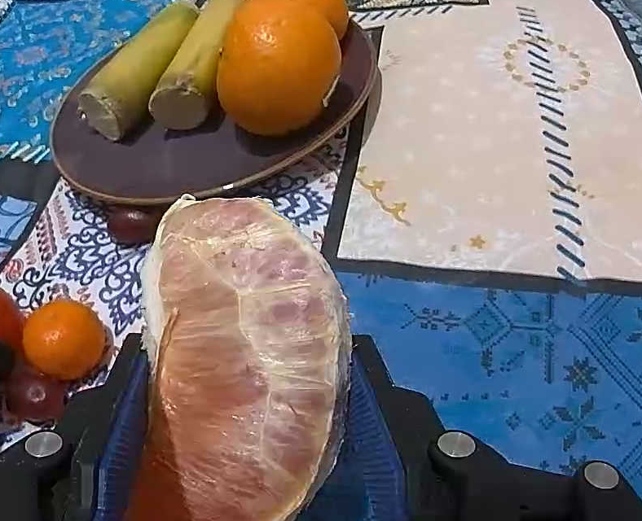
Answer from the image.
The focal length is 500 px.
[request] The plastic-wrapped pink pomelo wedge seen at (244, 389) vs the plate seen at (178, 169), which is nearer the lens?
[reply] Pretty sure it's the plastic-wrapped pink pomelo wedge.
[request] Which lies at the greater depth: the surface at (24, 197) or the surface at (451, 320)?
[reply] It's the surface at (24, 197).
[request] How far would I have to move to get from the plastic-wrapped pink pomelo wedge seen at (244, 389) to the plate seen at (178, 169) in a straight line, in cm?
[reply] Close to 17.4 cm.
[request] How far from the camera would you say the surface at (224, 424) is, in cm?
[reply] Close to 9.9 cm.
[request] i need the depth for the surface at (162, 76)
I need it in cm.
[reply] That's 24.9 cm.
